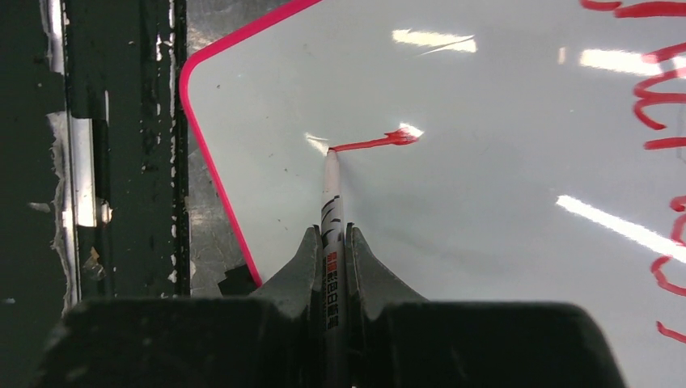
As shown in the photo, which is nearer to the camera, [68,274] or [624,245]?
[624,245]

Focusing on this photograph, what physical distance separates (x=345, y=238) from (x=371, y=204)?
6.1 centimetres

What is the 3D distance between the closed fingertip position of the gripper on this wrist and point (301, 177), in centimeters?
5.4

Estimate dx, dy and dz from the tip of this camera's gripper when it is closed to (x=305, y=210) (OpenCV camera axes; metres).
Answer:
(-0.019, -0.008, 0.050)

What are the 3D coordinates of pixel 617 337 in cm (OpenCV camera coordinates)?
(12.6, 6.5, 15.8)

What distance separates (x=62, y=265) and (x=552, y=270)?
0.285 meters

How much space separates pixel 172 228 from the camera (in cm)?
24.2

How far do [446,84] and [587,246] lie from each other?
0.092 m

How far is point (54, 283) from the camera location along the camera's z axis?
225mm

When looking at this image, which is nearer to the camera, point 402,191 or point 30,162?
point 402,191

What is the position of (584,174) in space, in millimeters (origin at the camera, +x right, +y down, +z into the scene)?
(98, -9, 140)

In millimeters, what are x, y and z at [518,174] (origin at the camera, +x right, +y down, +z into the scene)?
(76, -9, 149)

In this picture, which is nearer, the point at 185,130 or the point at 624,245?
the point at 624,245

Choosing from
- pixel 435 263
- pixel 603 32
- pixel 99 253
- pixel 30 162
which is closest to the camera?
pixel 603 32

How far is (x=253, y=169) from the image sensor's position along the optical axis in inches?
7.99

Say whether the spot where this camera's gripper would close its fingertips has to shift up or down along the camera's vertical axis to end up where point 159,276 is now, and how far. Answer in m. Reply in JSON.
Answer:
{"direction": "down", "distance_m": 0.041}

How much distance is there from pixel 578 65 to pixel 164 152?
23.2 cm

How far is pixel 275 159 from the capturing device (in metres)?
0.195

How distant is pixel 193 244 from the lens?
0.248m

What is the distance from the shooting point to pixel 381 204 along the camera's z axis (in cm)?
18.0

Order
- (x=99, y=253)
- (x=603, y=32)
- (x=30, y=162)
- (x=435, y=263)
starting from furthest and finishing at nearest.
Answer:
(x=99, y=253) → (x=30, y=162) → (x=435, y=263) → (x=603, y=32)

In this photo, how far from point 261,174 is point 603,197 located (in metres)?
0.164

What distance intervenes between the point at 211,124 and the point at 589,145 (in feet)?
0.613

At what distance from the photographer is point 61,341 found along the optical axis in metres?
0.034

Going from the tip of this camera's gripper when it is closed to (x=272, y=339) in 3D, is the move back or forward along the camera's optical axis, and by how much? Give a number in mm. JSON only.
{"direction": "back", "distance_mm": 114}

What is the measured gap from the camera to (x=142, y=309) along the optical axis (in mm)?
34

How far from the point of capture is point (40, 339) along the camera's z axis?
0.228 metres
